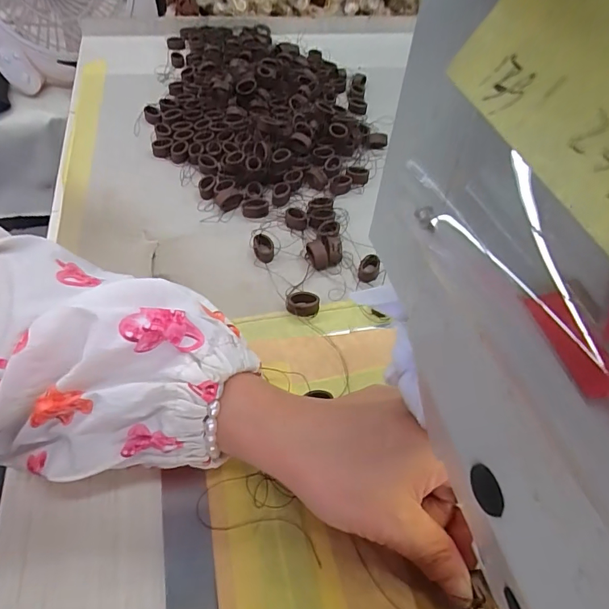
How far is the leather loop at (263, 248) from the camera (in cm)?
32.2
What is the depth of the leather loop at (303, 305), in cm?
29.3
